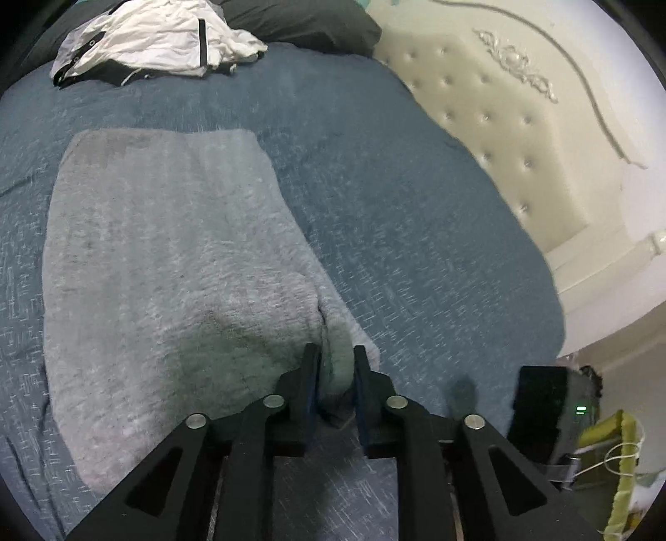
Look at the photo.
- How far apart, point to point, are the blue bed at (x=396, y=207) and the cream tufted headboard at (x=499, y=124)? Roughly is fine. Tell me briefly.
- Approximately 575 mm.
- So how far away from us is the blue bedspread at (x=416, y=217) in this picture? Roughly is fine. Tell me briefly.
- The depth is 396 mm.
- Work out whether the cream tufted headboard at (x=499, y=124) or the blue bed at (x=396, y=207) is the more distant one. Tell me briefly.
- It's the cream tufted headboard.
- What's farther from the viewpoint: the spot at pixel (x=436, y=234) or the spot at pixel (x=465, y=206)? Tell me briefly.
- The farther one is the spot at pixel (x=465, y=206).
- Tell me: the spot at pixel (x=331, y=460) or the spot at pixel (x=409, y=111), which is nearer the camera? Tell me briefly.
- The spot at pixel (x=331, y=460), it seems.
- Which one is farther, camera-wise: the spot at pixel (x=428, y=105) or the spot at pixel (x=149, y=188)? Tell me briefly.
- Probably the spot at pixel (x=428, y=105).
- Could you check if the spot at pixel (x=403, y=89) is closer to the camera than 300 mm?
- No.
